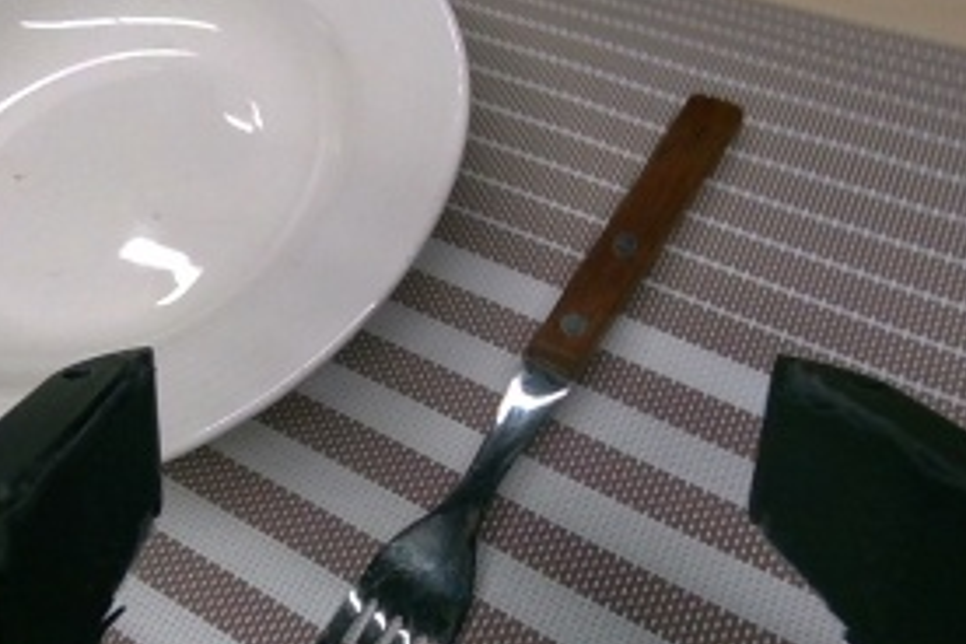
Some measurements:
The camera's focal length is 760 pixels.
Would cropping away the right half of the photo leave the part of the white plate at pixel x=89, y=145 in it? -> yes
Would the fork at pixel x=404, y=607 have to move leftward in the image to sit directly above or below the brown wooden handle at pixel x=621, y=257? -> no
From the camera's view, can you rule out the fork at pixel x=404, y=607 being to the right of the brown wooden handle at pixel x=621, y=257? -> yes
